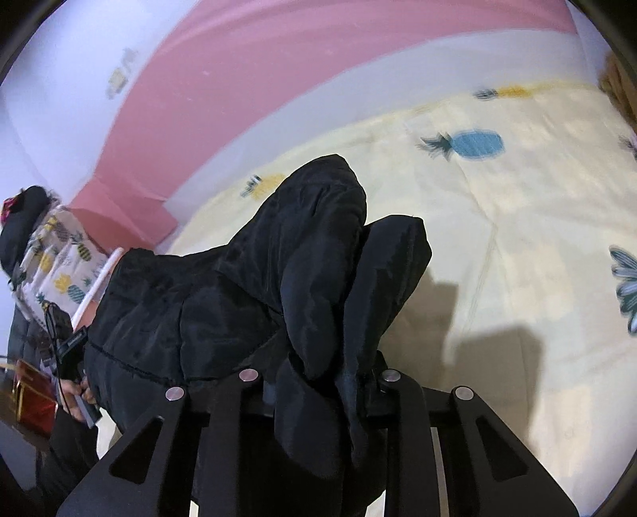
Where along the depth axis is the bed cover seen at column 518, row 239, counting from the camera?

19.3 centimeters

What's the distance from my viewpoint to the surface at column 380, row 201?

35.8 centimeters

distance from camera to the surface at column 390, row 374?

7.8 centimeters

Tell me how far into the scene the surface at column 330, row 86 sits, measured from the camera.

50.7 centimeters

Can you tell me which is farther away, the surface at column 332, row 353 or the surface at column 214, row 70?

the surface at column 214, row 70

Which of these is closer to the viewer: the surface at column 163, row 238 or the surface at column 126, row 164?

the surface at column 126, row 164

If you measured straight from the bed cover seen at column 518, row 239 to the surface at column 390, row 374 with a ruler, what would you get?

23.0 centimeters

